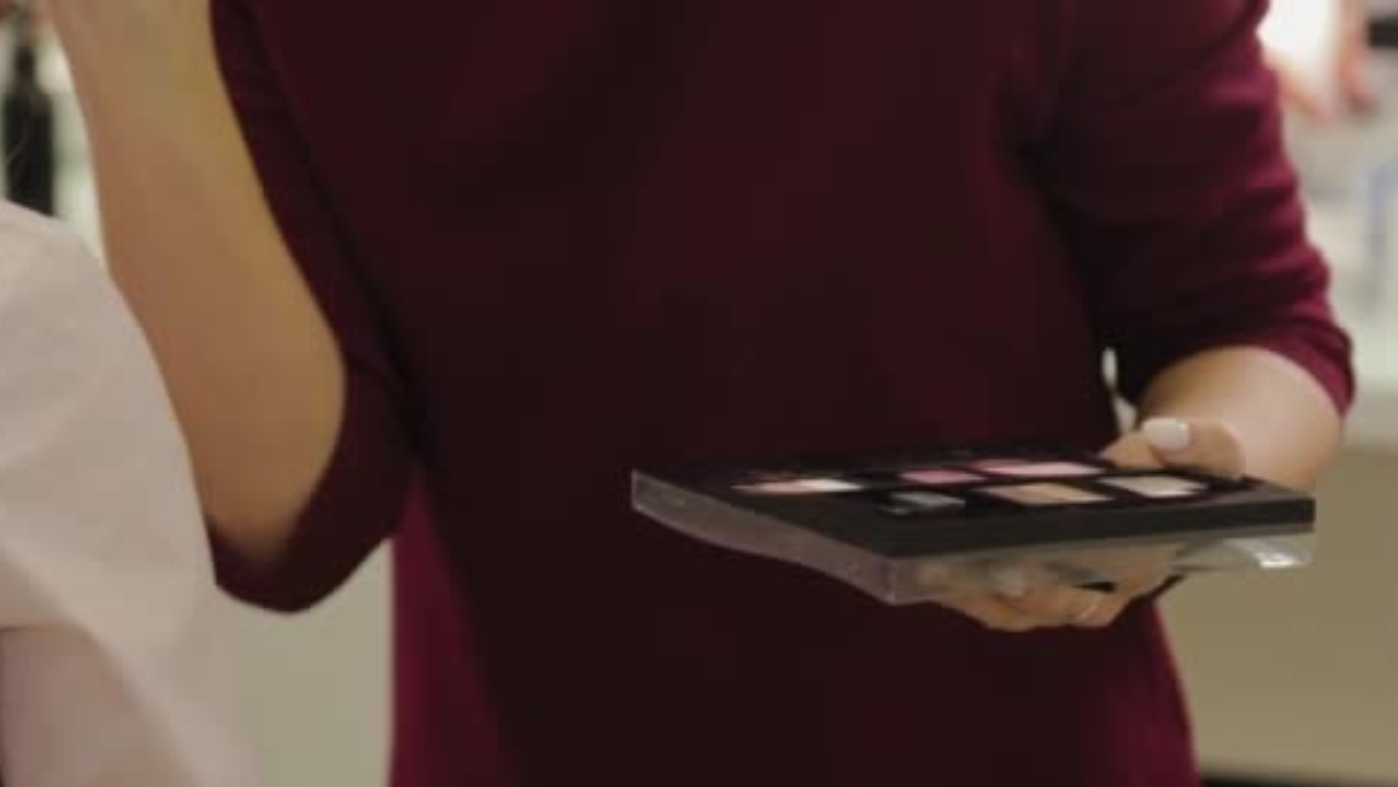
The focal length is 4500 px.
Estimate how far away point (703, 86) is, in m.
1.681
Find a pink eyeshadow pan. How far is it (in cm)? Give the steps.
Pixel: (1036, 469)
Endpoints: (978, 466), (1095, 469)
Span in pixels = sqrt((1095 - 978)^2 + (469 - 466)^2) = 117 px
True span ≈ 4.2 cm
Distance = focal length * true span / span in pixels = 4500 * 4.2 / 117 = 161.5 cm
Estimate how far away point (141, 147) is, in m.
1.619
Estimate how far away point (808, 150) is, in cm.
168.4
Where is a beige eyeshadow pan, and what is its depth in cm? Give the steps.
Pixel: (1045, 495)
Endpoints: (984, 492), (1109, 498)
Span in pixels = sqrt((1109 - 984)^2 + (498 - 492)^2) = 125 px
True span ≈ 4.4 cm
Distance = focal length * true span / span in pixels = 4500 * 4.4 / 125 = 158.4 cm
